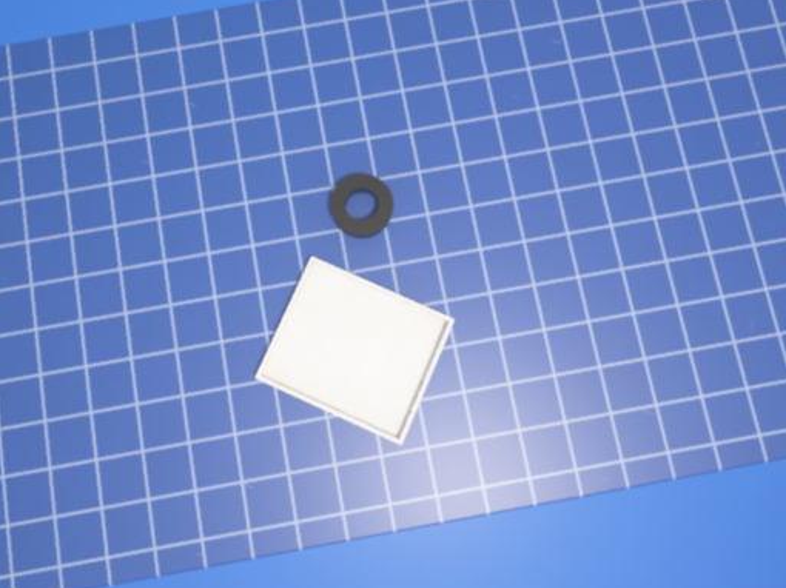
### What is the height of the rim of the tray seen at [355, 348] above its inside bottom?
0.6 in

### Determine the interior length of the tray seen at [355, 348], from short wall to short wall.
5.6 in

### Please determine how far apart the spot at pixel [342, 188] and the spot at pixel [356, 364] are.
6.7 in

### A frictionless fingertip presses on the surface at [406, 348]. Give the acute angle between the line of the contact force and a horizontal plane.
90°

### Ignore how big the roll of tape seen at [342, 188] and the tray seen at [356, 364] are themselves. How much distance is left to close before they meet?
1.4 in

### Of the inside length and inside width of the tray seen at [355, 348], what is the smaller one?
4.7 in

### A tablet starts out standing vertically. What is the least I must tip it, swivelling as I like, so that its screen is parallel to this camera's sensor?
84°

